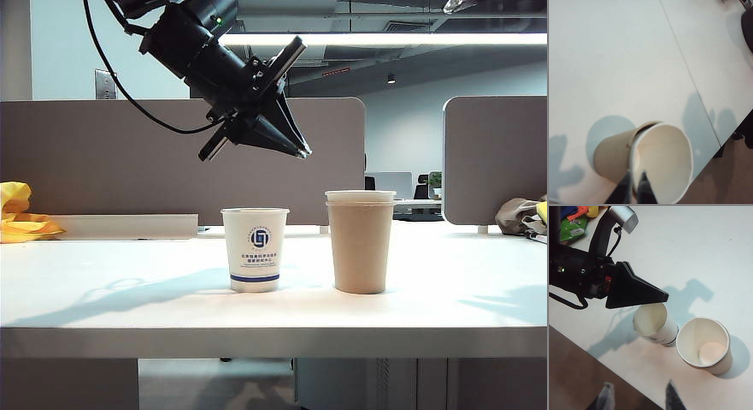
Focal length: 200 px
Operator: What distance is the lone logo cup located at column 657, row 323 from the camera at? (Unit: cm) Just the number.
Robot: 42
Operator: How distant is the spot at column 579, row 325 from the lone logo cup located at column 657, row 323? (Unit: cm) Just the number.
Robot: 28
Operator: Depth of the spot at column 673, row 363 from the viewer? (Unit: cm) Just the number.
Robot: 39
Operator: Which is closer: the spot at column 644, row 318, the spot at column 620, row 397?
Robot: spot at column 644, row 318
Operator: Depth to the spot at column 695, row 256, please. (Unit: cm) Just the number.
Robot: 50
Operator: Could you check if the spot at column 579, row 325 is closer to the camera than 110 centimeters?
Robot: yes
